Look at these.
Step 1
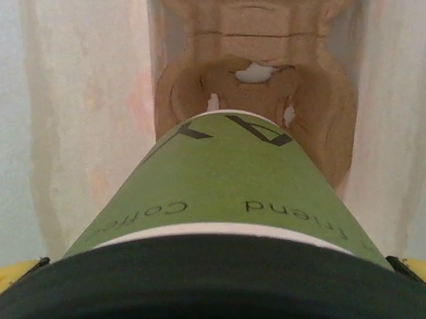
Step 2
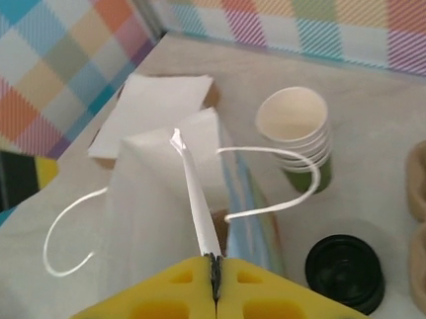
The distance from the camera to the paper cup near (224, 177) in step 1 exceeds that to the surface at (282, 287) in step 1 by 3.6 cm.
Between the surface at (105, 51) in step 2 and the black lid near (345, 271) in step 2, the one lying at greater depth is the surface at (105, 51) in step 2.
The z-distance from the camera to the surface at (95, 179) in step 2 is 79.5 cm.
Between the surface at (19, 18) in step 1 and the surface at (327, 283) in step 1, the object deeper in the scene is the surface at (19, 18) in step 1.
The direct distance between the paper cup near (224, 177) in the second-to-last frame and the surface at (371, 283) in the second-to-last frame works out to 4.2 cm.
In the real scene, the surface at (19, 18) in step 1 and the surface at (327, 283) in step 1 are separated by 24.8 cm, point to point.
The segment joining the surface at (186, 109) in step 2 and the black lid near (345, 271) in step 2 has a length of 39.1 cm.
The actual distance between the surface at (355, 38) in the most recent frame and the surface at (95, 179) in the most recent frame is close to 57.1 cm.
